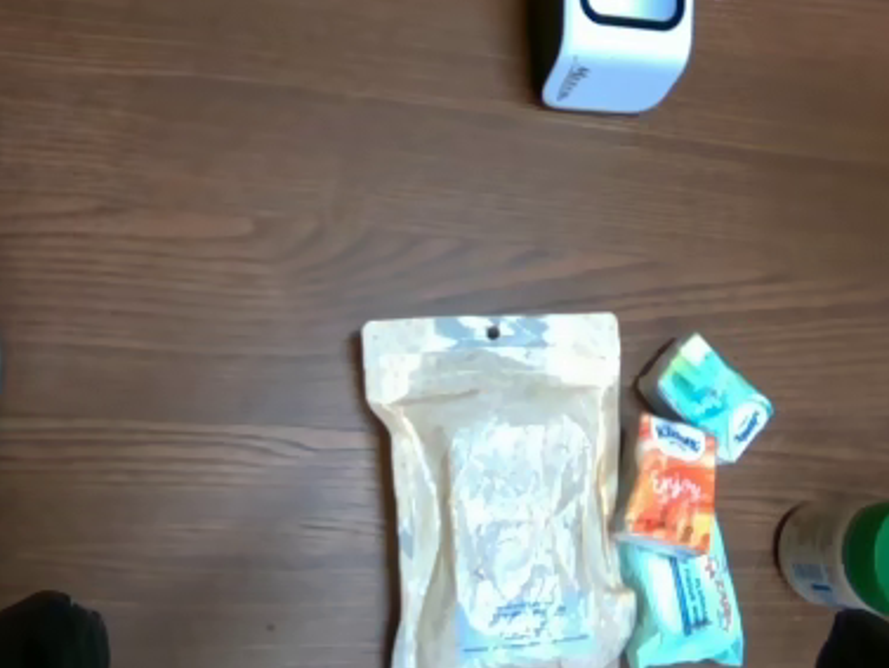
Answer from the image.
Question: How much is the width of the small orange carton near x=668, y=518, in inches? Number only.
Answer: 1.9

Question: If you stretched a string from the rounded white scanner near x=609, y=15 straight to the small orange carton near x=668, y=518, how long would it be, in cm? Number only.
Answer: 30.4

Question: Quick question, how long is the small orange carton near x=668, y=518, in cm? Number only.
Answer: 7.5

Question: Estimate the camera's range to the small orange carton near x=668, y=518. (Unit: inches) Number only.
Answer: 17.2

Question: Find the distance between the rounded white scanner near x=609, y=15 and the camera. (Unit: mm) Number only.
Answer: 467

